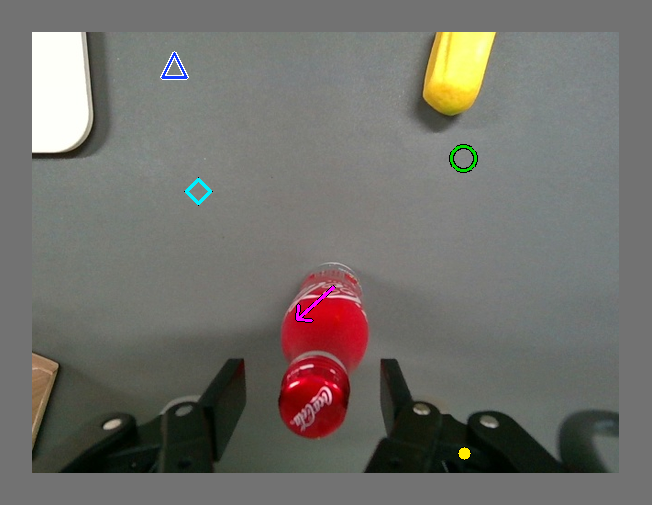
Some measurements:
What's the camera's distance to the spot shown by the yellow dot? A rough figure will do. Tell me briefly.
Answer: Maybe 9 cm.
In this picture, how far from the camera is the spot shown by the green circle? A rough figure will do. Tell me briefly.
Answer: Estimated at 30 cm.
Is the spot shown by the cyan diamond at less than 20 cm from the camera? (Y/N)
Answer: N
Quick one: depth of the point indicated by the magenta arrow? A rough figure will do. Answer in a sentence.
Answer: The point indicated by the magenta arrow sits about 19 cm away.
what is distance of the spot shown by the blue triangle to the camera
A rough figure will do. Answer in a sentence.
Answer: I'd say 29 cm.
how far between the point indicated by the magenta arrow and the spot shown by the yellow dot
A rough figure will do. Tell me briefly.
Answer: Just about 11 cm.
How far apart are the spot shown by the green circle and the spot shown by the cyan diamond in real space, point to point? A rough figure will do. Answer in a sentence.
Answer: They're about 23 cm apart.
